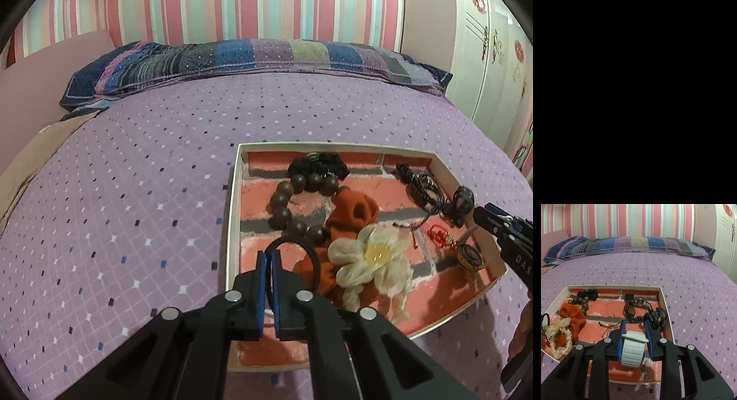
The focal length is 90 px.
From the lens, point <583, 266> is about 510 mm away.
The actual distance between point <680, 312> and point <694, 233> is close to 1613 mm.
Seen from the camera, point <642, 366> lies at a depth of 137 mm.
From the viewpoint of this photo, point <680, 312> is 235 mm away.
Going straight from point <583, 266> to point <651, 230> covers 1190 mm.
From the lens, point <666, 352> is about 63 mm away.
